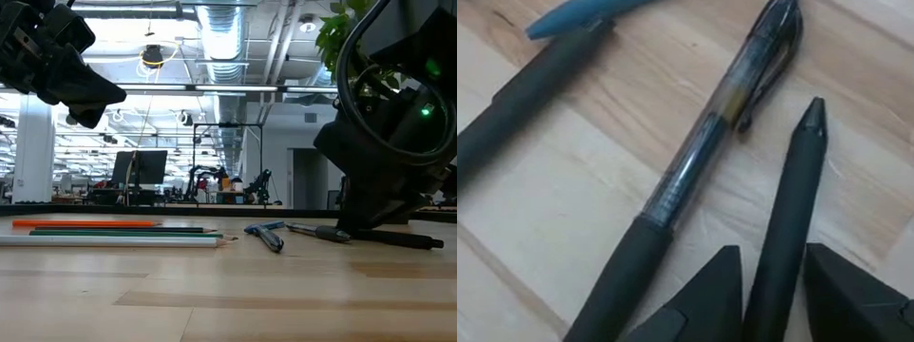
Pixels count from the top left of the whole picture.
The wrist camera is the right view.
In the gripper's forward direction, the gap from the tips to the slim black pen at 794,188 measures 1.0 cm.
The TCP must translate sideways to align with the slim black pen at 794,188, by 0.6 cm right.
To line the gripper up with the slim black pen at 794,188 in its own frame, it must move 1.4 cm up.
